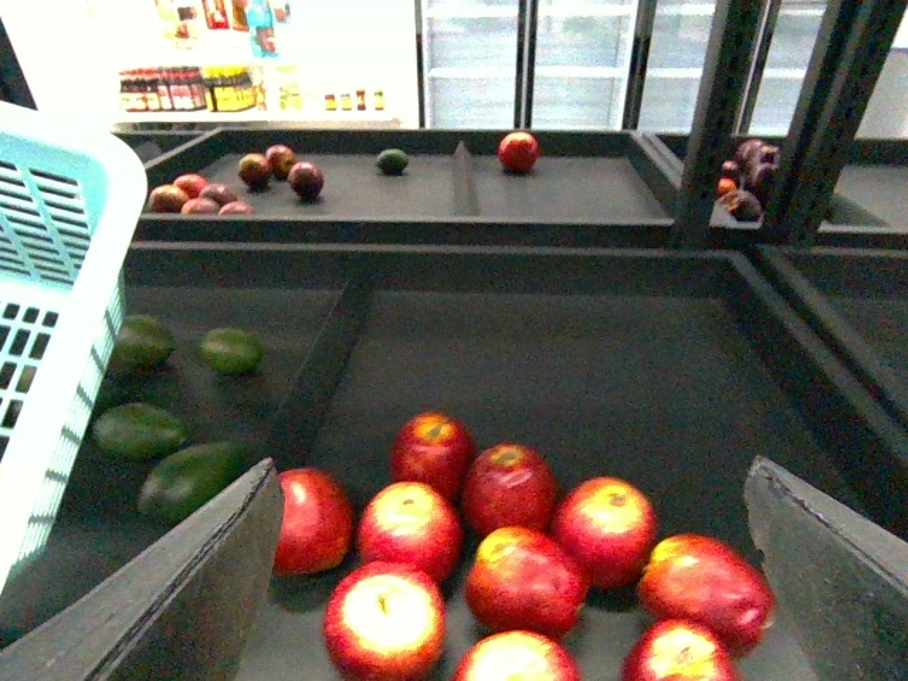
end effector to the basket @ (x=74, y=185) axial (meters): 0.27
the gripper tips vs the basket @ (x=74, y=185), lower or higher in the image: lower
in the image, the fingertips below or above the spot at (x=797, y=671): above
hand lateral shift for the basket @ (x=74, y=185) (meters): left 0.24
